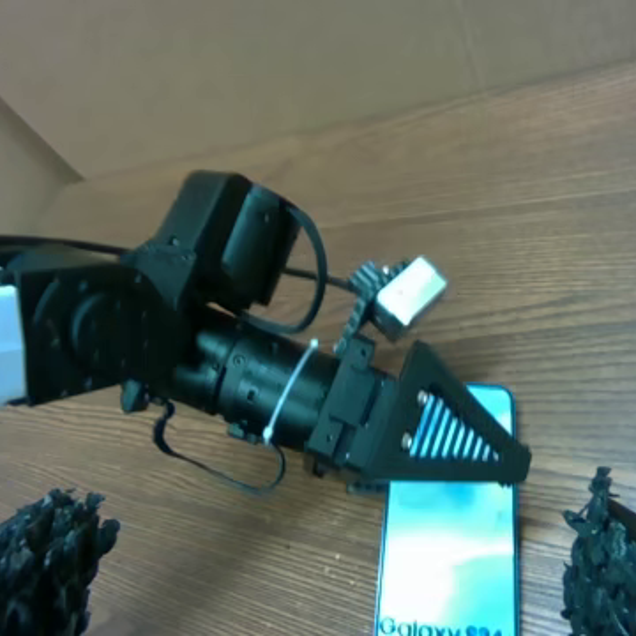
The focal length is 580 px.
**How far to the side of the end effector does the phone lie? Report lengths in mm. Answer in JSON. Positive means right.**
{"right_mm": 58}

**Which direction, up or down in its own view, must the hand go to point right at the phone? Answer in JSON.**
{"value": "down"}

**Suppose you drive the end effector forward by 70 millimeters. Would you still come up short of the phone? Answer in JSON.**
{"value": true}

